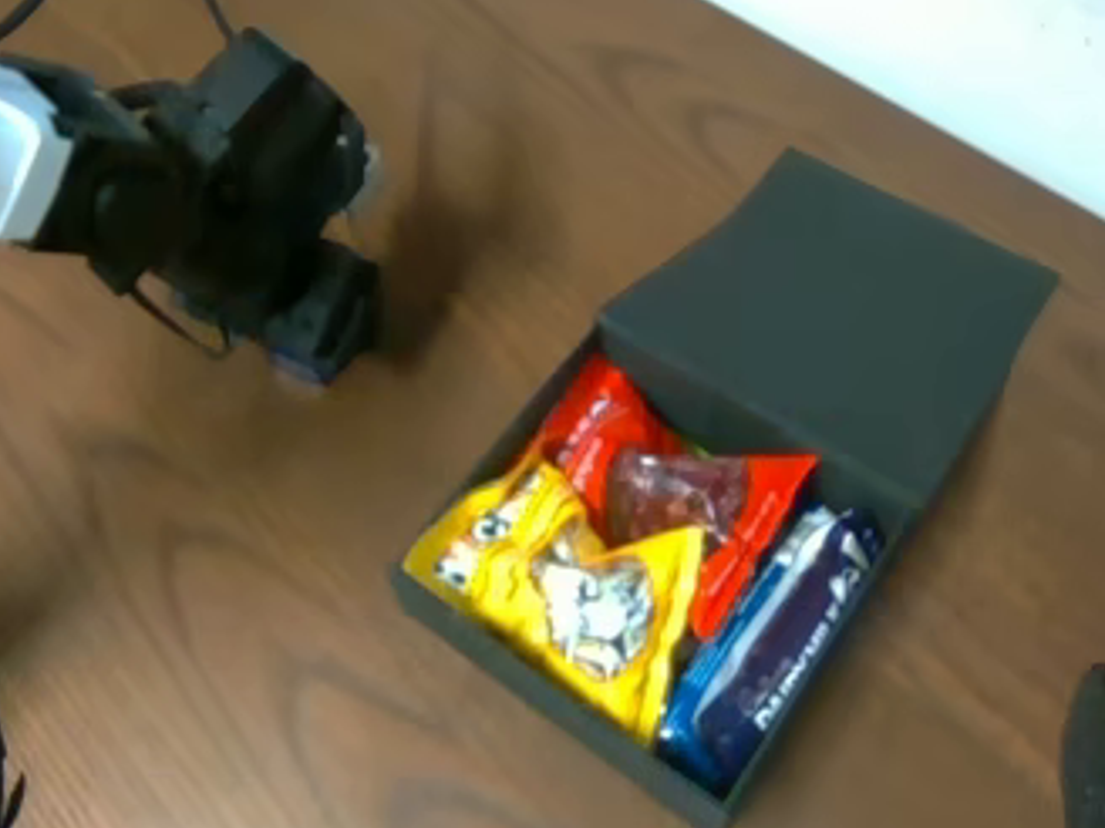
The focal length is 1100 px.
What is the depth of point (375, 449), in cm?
67.3
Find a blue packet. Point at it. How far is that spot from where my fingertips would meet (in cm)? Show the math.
Where the fingertips would meet: at (512, 755), depth ≈ 9.5 cm
Blue packet: at (746, 674), depth ≈ 51.6 cm
Ahead = object depth - fingertip depth = 51.6 - 9.5 = 42.1 cm
Right of the fingertips ≈ 10.9 cm
Down from the fingertips ≈ 11.7 cm
Total distance = sqrt(ahead^2 + right^2 + down^2) = sqrt(42.1^2 + 10.9^2 + 11.7^2) = 45.0 cm
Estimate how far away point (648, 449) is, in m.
0.59
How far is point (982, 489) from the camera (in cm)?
63.2
